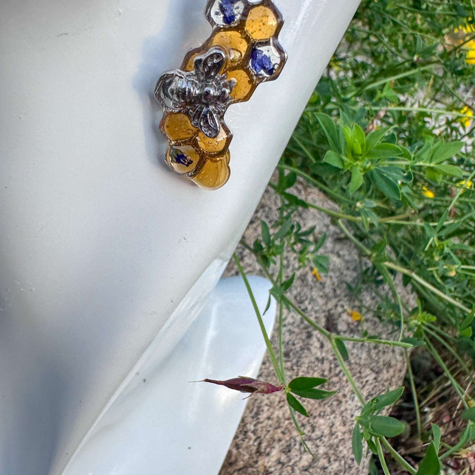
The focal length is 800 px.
[request] Measure longest side of the maroon flower bud at (247, 385). No need to be exact. Reply in plain English.
[reply] It's about 2 cm long.
